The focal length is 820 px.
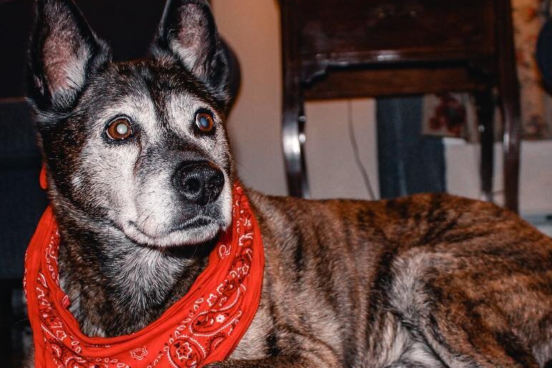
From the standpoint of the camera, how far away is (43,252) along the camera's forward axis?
2175mm

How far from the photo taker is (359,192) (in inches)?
240

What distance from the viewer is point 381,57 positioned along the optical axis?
431 cm

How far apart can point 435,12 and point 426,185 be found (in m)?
1.76

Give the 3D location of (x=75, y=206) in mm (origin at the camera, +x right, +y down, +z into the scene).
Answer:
(-513, 59, 2120)

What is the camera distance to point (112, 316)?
2.06 m

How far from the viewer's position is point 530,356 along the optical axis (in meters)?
2.10

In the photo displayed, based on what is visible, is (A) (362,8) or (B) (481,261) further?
(A) (362,8)

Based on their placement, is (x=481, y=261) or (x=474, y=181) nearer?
(x=481, y=261)

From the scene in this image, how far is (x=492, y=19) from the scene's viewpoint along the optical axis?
4348mm

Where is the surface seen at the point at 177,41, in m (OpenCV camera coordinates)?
(-0.29, -0.42, 2.45)

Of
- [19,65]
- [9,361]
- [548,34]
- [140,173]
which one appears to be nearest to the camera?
[140,173]

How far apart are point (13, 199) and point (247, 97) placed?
264 cm

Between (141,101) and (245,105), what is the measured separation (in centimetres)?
419

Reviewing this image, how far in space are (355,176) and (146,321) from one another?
4.18 meters

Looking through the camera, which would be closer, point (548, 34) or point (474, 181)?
point (548, 34)

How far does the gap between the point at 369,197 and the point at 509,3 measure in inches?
80.2

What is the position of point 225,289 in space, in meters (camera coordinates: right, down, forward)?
(-0.12, 0.26, 1.99)

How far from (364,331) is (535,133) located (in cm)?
375

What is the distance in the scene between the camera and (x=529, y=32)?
5729 mm

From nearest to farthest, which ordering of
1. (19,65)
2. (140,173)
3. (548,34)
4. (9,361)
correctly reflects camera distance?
(140,173) → (9,361) → (548,34) → (19,65)

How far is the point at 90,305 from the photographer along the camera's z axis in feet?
6.85

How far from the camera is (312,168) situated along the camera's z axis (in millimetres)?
6169
